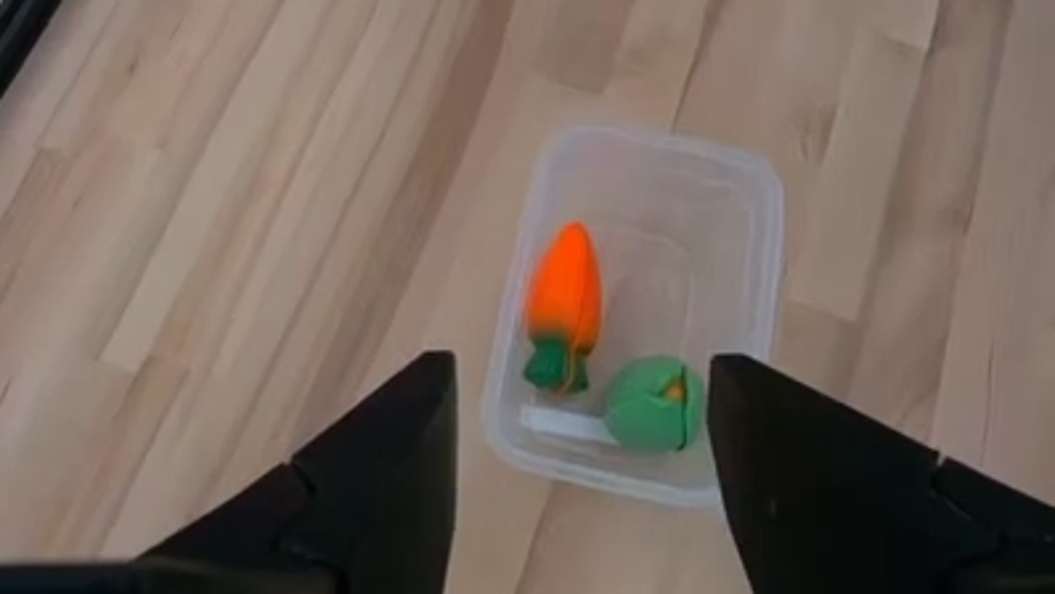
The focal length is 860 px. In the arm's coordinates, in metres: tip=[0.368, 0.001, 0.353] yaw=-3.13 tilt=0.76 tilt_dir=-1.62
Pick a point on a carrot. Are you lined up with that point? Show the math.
Carrot: pixel (565, 295)
Spot straight below the gripper: (498, 568)
Gap right in the picture ≈ 0.032 m
Gap up in the picture ≈ 0.129 m
Picture right, in the arm's axes = (cos(yaw), sin(yaw)) = (cos(-3.13), sin(-3.13)) = (-1.000, -0.012)
Picture up, in the arm's axes = (-sin(yaw), cos(yaw)) = (0.012, -1.000)
Move = gap right × picture right + gap up × picture up = 0.032 × (-1.000, -0.012) + 0.129 × (0.012, -1.000) = (-0.030, -0.129) m
New position = tip + move = (0.368, 0.001) + (-0.030, -0.129) = (0.338, -0.128) m
Length of the move = √((-0.030)² + (-0.129)²) = 0.132 m
Lined up (within 0.02 m)? 0.132 ≥ 0.02, so no
